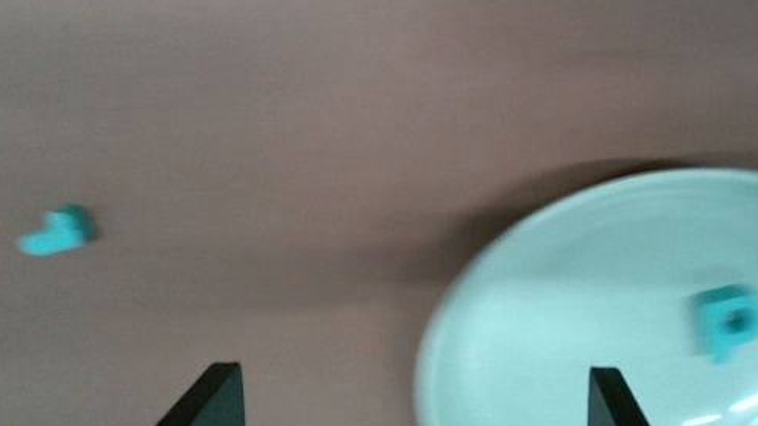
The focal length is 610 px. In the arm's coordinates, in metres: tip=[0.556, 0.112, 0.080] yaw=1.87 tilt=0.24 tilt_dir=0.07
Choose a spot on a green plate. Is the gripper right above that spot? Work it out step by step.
Green plate: pixel (582, 300)
Going straight down, the gripper lands at: (443, 237)
Gap right in the picture ≈ 0.057 m
Gap up in the picture ≈ -0.026 m
Picture right, in the arm's axes = (cos(yaw), sin(yaw)) = (cos(1.87), sin(1.87)) = (-0.295, 0.956)
Picture up, in the arm's axes = (-sin(yaw), cos(yaw)) = (-0.956, -0.295)
Move = gap right × picture right + gap up × picture up = 0.057 × (-0.295, 0.956) + (-0.026) × (-0.956, -0.295) = (0.008, 0.062) m
Target = tip + move = (0.556, 0.112) + (0.008, 0.062) = (0.564, 0.174) m
Length of the move = √(0.008² + 0.062²) = 0.063 m
Lined up (within 0.02 m)? 0.063 ≥ 0.02, so no
